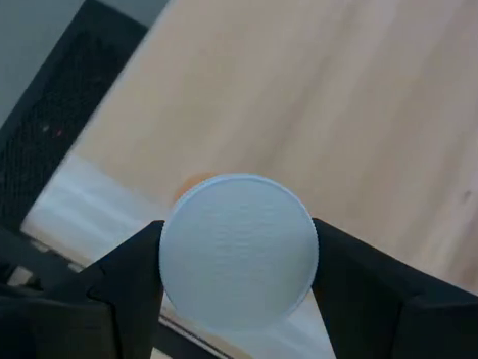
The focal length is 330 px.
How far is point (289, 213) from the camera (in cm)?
8.7
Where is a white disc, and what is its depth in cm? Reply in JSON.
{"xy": [238, 237], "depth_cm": 8.5}
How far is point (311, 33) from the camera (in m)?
0.195
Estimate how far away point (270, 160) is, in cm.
18.6
